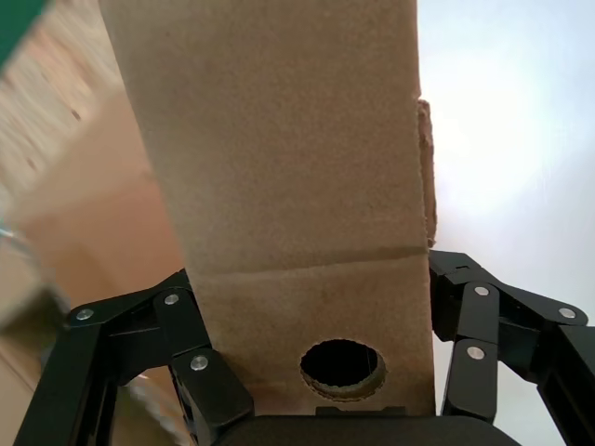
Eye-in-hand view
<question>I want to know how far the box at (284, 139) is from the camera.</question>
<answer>about 83 millimeters</answer>
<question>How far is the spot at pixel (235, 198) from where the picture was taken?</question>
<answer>about 88 millimeters</answer>
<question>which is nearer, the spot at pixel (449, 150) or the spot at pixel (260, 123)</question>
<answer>the spot at pixel (260, 123)</answer>
